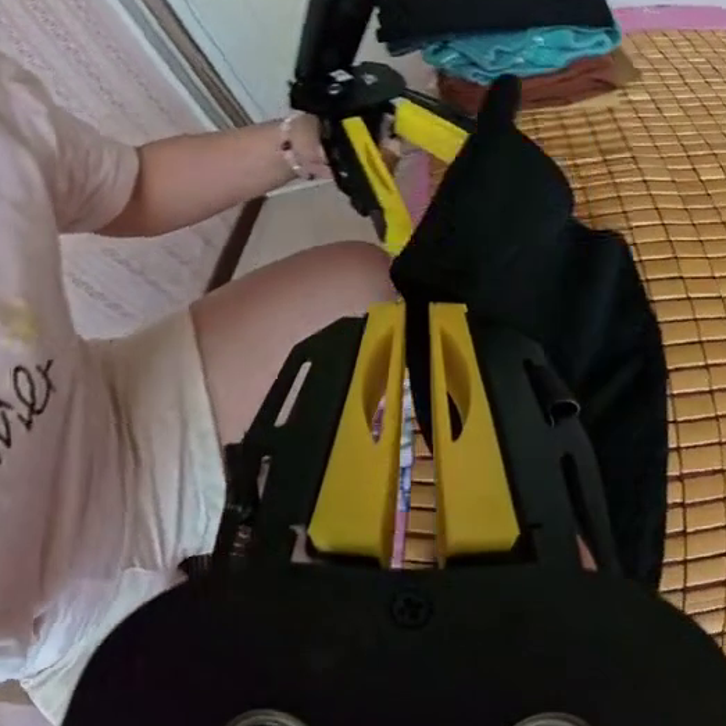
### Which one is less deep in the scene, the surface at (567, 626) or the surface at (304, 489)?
The surface at (567, 626).

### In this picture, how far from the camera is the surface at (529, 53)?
419 mm.

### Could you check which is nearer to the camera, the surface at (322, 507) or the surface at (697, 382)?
The surface at (322, 507).

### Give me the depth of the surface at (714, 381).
315 mm.

